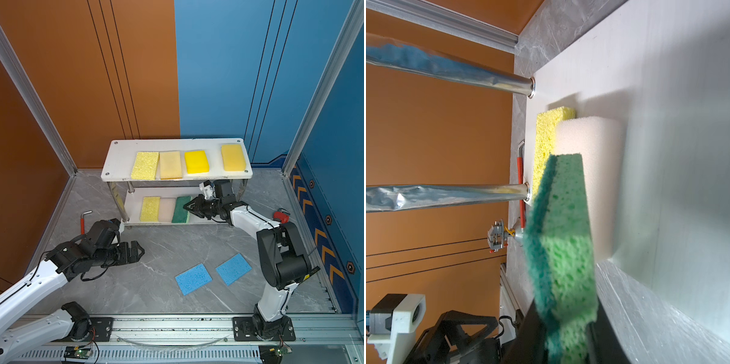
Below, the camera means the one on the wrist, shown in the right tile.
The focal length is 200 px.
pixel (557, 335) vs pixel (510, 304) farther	pixel (510, 304)
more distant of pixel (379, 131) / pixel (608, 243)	pixel (379, 131)
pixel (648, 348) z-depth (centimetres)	22
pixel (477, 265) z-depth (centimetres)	76
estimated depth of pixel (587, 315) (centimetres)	7
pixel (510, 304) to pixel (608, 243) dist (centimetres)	63
